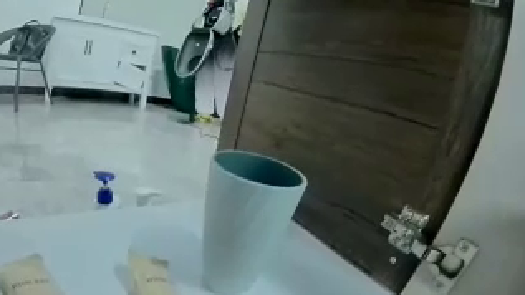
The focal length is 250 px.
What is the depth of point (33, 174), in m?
0.76
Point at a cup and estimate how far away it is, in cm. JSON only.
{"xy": [252, 221], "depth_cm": 18.2}
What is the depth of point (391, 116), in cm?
26.3
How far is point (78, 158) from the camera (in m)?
0.98
